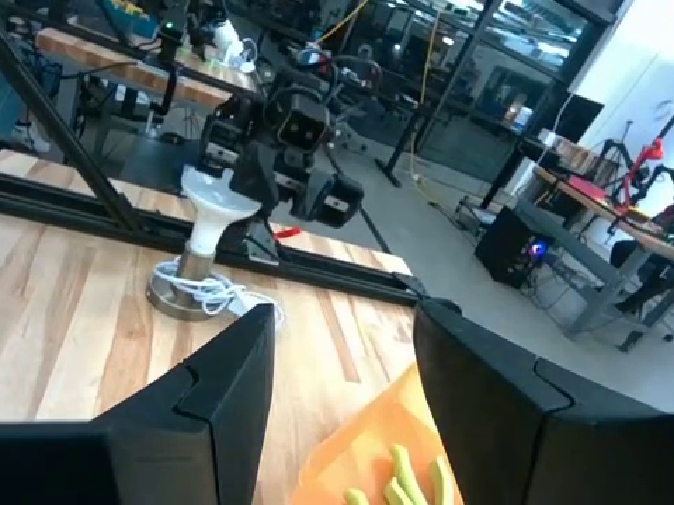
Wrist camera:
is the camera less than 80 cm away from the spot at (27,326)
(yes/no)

yes

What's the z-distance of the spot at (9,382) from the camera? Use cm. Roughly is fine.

about 39 cm

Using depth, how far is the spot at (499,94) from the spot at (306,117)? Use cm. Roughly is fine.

about 522 cm

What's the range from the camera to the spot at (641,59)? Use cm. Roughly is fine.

about 480 cm

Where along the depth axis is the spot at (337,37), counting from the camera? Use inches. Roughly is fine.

about 177 in

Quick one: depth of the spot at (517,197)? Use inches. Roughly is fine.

about 153 in

